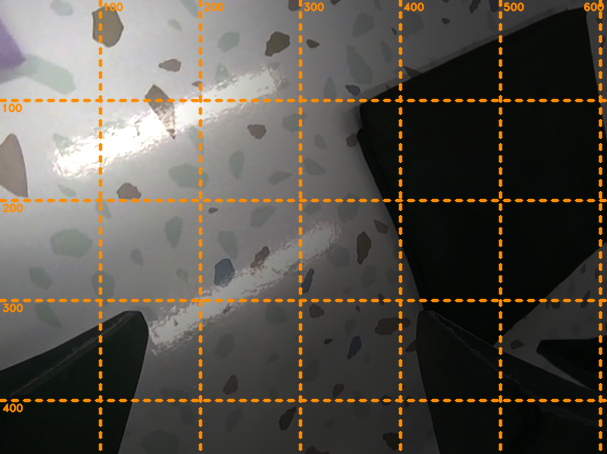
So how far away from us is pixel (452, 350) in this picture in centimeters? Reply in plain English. The depth is 11.2 centimetres.
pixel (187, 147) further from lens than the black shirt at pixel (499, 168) No.
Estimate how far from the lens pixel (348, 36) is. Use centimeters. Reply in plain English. Its depth is about 29.3 centimetres.
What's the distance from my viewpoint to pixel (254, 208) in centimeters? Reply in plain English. Estimated at 26.3 centimetres.
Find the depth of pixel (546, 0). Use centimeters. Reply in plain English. About 39.2 centimetres from the camera.
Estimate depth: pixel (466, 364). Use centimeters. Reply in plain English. About 10.3 centimetres.
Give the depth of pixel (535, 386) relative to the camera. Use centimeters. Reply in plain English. Depth: 8.6 centimetres.
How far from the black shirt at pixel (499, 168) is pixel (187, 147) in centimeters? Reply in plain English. Close to 23.1 centimetres.
